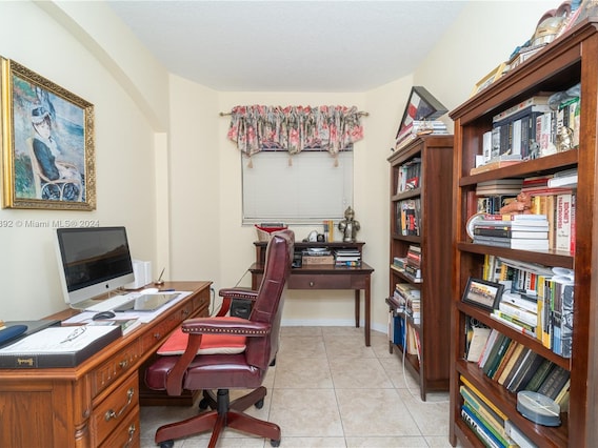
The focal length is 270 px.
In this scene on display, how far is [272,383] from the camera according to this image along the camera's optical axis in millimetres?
2035

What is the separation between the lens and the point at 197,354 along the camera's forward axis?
4.39ft

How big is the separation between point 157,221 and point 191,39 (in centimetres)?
160

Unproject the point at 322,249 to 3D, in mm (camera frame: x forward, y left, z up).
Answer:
(2912, -254, -275)

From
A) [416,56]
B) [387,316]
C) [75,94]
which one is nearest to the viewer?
[75,94]

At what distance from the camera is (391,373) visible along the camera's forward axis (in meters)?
2.16

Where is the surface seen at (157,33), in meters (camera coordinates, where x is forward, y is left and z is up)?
(2.12, 1.10, 1.48)

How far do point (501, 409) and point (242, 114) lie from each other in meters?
3.09

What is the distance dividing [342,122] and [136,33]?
1.99 metres

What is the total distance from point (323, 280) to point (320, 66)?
202 centimetres

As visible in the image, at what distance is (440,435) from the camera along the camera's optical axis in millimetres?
1516

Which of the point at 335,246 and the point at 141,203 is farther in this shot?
the point at 335,246

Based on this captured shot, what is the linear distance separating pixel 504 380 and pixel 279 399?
133cm

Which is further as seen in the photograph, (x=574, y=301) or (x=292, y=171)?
(x=292, y=171)

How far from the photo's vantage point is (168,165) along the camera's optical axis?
265 cm

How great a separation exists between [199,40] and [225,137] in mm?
1039

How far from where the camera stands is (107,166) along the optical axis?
1.93m

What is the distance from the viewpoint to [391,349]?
2532mm

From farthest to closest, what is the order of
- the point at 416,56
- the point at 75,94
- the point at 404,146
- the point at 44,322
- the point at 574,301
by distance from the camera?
the point at 416,56 > the point at 404,146 > the point at 75,94 > the point at 44,322 > the point at 574,301

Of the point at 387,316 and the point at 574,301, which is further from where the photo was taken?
the point at 387,316

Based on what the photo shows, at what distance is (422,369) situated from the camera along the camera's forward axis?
182 cm

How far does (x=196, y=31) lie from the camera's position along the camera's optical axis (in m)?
2.09

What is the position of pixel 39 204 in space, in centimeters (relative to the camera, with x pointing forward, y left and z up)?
(139, 131, 10)
